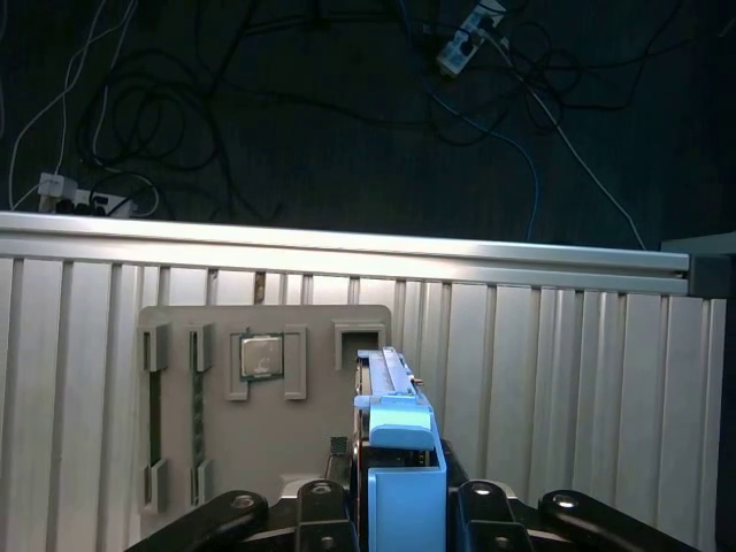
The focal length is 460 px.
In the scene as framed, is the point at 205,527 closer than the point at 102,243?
Yes

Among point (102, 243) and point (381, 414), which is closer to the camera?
point (381, 414)

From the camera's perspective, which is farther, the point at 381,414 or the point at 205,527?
the point at 381,414

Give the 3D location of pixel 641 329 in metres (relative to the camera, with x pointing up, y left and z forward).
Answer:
(-0.042, -0.245, 0.405)

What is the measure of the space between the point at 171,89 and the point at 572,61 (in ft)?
3.573

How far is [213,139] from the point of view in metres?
1.196

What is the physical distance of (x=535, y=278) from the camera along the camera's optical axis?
0.398 meters

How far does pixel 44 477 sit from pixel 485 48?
4.307ft

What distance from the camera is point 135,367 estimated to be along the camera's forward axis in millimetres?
378

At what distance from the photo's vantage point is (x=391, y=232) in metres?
1.223

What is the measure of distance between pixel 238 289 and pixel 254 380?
0.077 m

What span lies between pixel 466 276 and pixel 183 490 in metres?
0.295

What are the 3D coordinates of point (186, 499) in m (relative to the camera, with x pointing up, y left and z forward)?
(-0.174, 0.145, 0.360)

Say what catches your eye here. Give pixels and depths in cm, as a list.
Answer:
- grey fixture tray (185, 346): 36.8 cm
- ribbed aluminium bench (575, 381): 40.1 cm
- metal-topped chip (261, 358): 36.8 cm

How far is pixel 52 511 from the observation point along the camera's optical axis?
37.3 cm

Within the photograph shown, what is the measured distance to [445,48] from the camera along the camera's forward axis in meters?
1.217

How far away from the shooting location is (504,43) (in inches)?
48.55

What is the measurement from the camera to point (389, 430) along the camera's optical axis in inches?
4.73
